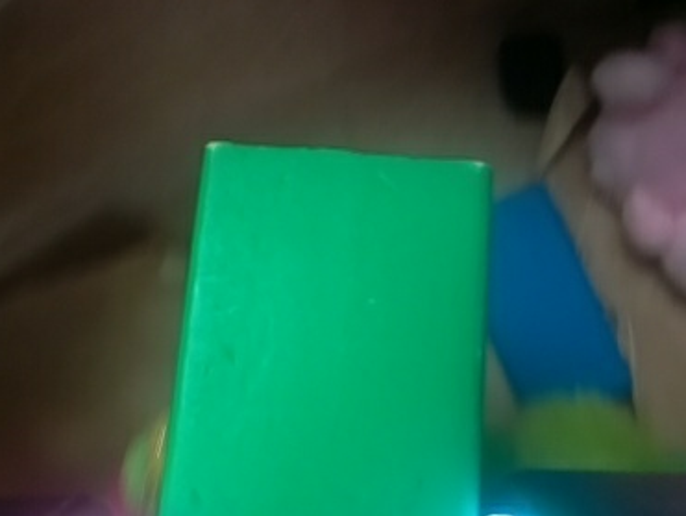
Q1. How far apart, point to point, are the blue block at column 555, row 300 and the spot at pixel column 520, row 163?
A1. 4 cm

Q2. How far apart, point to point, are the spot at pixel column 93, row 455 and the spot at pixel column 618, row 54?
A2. 18 cm

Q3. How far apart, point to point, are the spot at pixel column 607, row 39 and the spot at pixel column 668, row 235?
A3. 6 cm

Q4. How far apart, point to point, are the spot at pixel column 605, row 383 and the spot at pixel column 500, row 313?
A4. 3 cm

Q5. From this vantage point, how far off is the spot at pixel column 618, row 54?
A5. 15 cm

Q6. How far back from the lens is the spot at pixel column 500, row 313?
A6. 17 cm

